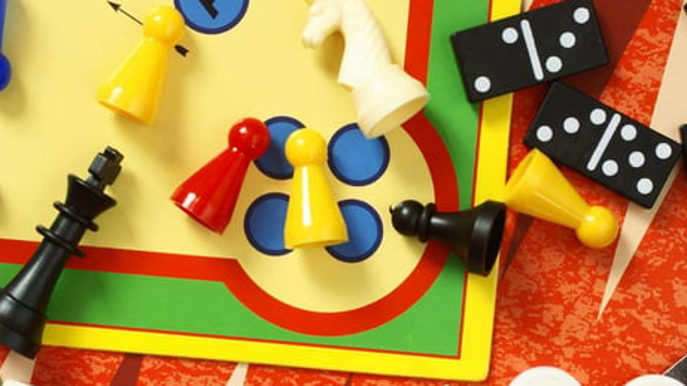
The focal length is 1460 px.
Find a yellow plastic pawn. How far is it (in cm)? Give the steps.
Pixel: (310, 195)
Edge pixels: (304, 128), (316, 245)
Size in pixels = sqrt((316 - 304)**2 + (245 - 128)**2) = 118 px
Actual size ~ 2.5 cm
Depth = focal length * actual size / size in pixels = 1460 * 2.5 / 118 = 30.9 cm
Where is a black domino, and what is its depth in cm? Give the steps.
Pixel: (602, 143)
Edge pixels: (538, 111), (668, 178)
Size in pixels = sqrt((668 - 538)**2 + (178 - 111)**2) = 146 px
Actual size ~ 3.2 cm
Depth = focal length * actual size / size in pixels = 1460 * 3.2 / 146 = 32.0 cm
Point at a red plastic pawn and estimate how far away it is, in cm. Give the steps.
Pixel: (222, 176)
Edge pixels: (194, 218), (261, 121)
Size in pixels = sqrt((261 - 194)**2 + (218 - 121)**2) = 118 px
Actual size ~ 2.5 cm
Depth = focal length * actual size / size in pixels = 1460 * 2.5 / 118 = 30.9 cm
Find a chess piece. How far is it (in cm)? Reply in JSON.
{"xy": [48, 261], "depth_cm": 31.2}
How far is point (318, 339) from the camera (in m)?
0.326
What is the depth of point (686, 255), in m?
0.331
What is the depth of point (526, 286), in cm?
33.0
